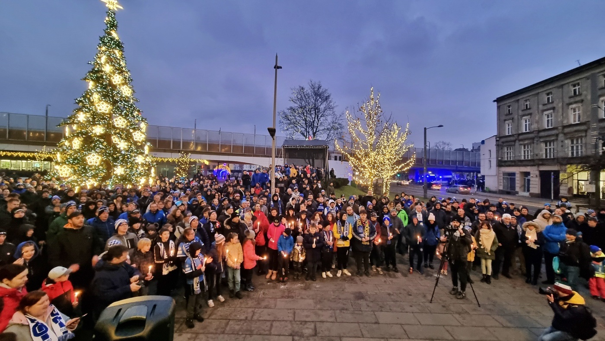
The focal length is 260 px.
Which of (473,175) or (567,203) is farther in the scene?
(473,175)

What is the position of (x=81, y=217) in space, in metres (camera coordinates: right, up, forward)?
(-3.94, -0.84, 4.57)

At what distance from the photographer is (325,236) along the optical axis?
7117 millimetres

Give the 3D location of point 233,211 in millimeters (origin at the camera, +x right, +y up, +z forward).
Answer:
(-1885, -1121, 6988)

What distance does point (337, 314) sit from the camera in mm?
5102

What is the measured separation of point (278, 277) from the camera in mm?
6938

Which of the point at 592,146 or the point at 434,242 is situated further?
the point at 592,146

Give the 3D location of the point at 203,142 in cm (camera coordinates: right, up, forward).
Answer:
(-1500, 422, 3891)

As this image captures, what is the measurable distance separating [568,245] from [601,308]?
1.43 metres

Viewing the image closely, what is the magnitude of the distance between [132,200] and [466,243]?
10721 millimetres

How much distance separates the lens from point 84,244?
15.3 ft

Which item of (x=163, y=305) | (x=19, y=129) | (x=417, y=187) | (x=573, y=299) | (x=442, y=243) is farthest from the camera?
(x=417, y=187)

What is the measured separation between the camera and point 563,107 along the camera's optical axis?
29.2m

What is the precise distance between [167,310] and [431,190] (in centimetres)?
4287

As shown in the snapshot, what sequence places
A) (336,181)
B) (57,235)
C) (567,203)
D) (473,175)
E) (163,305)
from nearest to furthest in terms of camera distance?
(163,305) → (57,235) → (567,203) → (336,181) → (473,175)

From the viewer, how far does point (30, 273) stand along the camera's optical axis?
173 inches

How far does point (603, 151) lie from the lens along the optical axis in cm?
1247

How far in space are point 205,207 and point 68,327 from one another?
4.60 metres

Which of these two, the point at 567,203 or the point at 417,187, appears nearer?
the point at 567,203

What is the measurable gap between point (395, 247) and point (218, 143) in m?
35.8

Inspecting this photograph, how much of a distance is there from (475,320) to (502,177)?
40792 millimetres

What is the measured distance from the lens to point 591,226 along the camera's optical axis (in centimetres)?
698

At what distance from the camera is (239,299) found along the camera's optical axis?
18.7 ft
